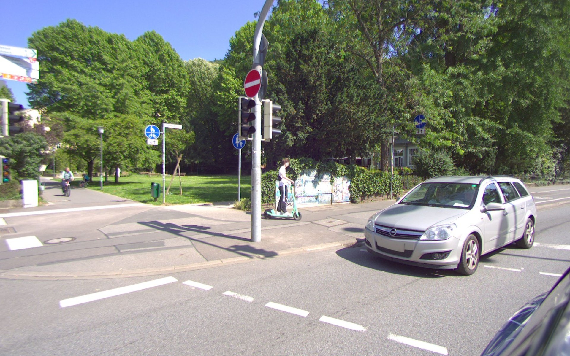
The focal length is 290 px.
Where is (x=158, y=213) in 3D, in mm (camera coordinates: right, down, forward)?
(-4294, 1315, 10282)

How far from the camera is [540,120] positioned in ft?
64.0

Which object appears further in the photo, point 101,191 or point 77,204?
point 101,191

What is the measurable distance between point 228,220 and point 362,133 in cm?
666

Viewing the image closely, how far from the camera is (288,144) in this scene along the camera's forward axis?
11557 millimetres

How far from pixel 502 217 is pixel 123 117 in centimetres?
2665

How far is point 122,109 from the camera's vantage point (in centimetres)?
2805

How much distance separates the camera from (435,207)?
511cm

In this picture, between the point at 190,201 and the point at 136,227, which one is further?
the point at 190,201

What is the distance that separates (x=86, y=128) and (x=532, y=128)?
34.0 meters

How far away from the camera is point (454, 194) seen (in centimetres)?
634

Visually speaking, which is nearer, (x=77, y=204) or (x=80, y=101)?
(x=77, y=204)

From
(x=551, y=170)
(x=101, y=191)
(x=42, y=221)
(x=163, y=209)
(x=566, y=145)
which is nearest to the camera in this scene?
(x=42, y=221)

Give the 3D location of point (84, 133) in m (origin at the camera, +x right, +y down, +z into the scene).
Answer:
(-15.25, -3.10, 22.87)

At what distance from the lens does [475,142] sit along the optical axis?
1963 cm

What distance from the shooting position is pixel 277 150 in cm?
1309

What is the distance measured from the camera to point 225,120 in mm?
61258

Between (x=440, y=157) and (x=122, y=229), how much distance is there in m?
16.6

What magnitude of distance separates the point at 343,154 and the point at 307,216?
17.8 feet

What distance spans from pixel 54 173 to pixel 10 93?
34927 millimetres

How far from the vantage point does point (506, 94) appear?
18320 mm

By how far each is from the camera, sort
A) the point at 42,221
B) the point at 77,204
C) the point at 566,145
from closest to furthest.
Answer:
the point at 42,221 → the point at 77,204 → the point at 566,145

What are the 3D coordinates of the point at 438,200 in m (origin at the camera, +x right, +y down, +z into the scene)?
(3.41, 0.54, 6.39)
